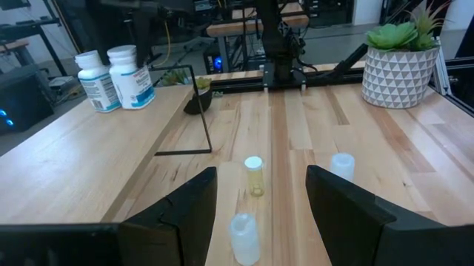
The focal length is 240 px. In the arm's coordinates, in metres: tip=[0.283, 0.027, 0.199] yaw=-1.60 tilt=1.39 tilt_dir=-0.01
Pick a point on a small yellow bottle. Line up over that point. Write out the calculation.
Small yellow bottle: pixel (253, 176)
Spot straight below the gripper: below the image
Gap right in the image ≈ -0.009 m
Gap up in the image ≈ 0.190 m
Image right, in the arm's axes = (cos(yaw), sin(yaw)) = (cos(-1.60), sin(-1.60)) = (-0.029, -1.000)
Image up, in the arm's axes = (-sin(yaw), cos(yaw)) = (1.000, -0.029)
Move = gap right × image right + gap up × image up = -0.009 × (-0.029, -1.000) + 0.190 × (1.000, -0.029) = (0.190, 0.003) m
Goal = tip + move = (0.283, 0.027) + (0.190, 0.003) = (0.473, 0.030) m
Length of the move = √(0.190² + 0.003²) = 0.190 m
Lined up already (within 0.02 m)? 0.190 ≥ 0.02, so no
